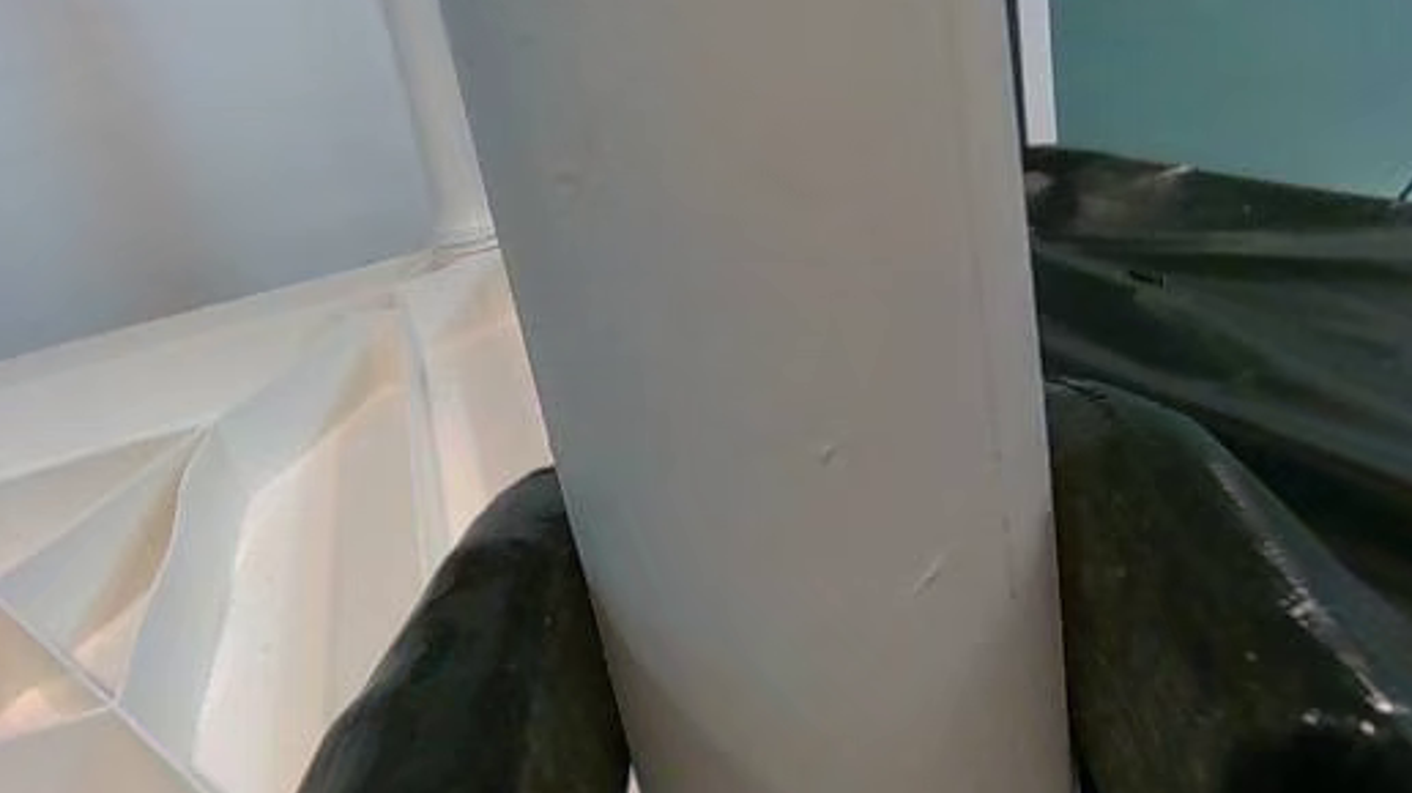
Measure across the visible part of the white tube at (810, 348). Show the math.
True size ~ 3.2 cm
Edge pixels: (537, 374), (1033, 327)
Size in the image = sqrt((1033 - 537)**2 + (374 - 327)**2) = 498 px
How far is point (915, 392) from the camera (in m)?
0.065
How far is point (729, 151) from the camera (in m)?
0.062
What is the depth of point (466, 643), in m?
0.068
